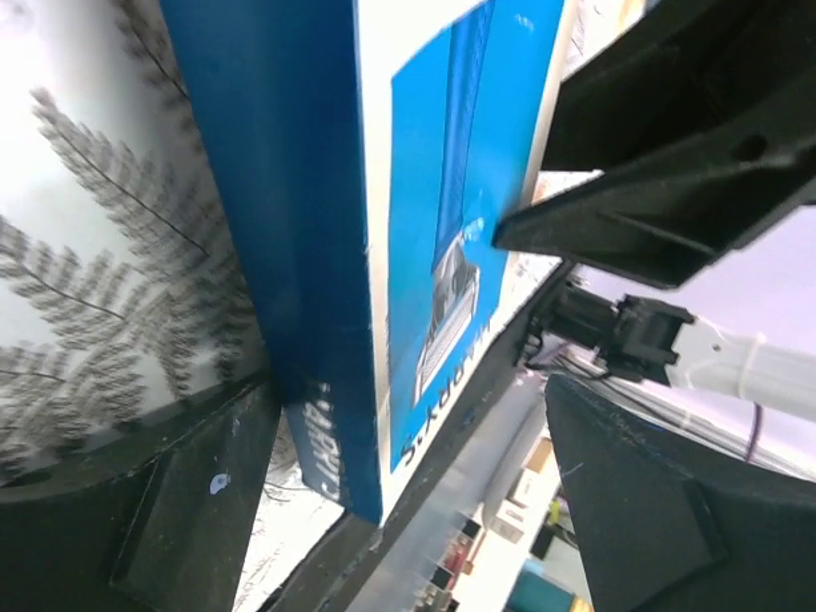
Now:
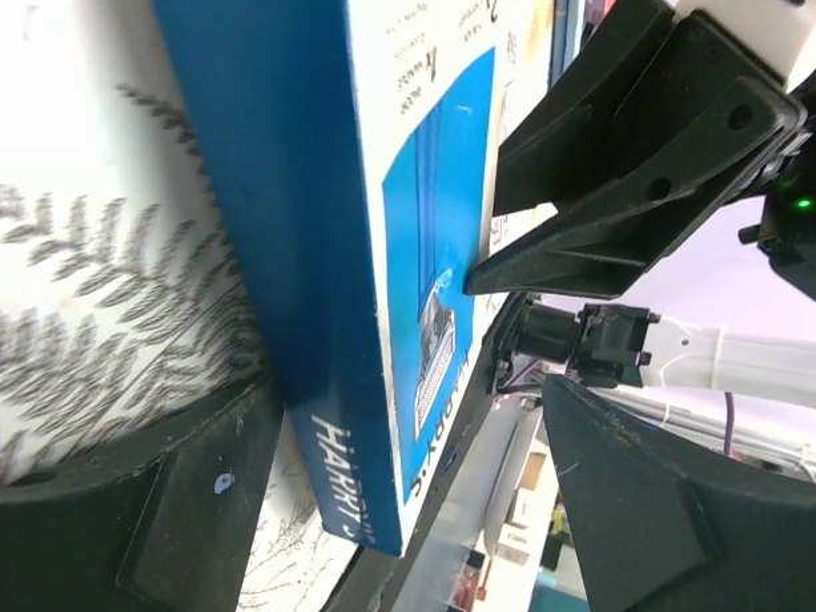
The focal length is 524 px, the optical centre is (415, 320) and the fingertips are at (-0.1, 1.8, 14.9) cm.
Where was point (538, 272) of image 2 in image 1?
[584, 238]
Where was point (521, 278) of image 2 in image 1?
[562, 241]
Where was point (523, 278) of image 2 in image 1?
[565, 242]
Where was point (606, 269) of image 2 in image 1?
[666, 250]
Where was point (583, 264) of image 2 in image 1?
[640, 238]
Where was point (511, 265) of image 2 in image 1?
[553, 220]
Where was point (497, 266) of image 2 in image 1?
[536, 218]
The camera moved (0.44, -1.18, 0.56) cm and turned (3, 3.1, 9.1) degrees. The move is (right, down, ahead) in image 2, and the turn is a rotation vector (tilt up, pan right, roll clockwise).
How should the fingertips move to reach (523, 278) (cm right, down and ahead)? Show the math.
In image 1: (565, 242)
Lens distortion: small
Without the rotation = (565, 242) rotated by (-3, -3.1, -9.1) degrees = (522, 251)
Parallax in y = 251 − 278 = -27 px
Pixels from centre = 251 − 320 = -69 px
Depth = (focal length × move down − pixels from centre × move ahead) / parallax = (524 × (-1.18) − (-69) × 0.56) / (-27) = (-618.32 − (-38.64)) / (-27) = -579.68 / (-27) = 21.5 cm
Right of the camera = (x − centre x) × depth / focal length = (523 − 415) × 21.5 / 524 = 4.4 cm
Down from the camera = (y − centre y) × depth / focal length = (278 − 320) × 21.5 / 524 = -1.7 cm
Offset = (right, down, depth) − fingertips = (4.4, -1.7, 21.5) − (-0.1, 1.8, 14.9) = (4.5, -3.5, 6.6) cm
If I closed now, would that point be between the fingertips? no
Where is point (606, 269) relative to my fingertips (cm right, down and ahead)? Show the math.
In image 1: (666, 250)
Lens distortion: small
Without the rotation = (666, 250) rotated by (-3, -3.1, -9.1) degrees = (619, 244)
Parallax in y = 244 − 269 = -25 px
Pixels from centre = 244 − 320 = -76 px
Depth = (focal length × move down − pixels from centre × move ahead) / parallax = (524 × (-1.18) − (-76) × 0.56) / (-25) = (-618.32 − (-42.56)) / (-25) = -575.76 / (-25) = 23.0 cm
Right of the camera = (x − centre x) × depth / focal length = (606 − 415) × 23.0 / 524 = 8.4 cm
Down from the camera = (y − centre y) × depth / focal length = (269 − 320) × 23.0 / 524 = -2.2 cm
Offset = (right, down, depth) − fingertips = (8.4, -2.2, 23.0) − (-0.1, 1.8, 14.9) = (8.5, -4.0, 8.1) cm
If I closed now, would that point be between the fingertips? no
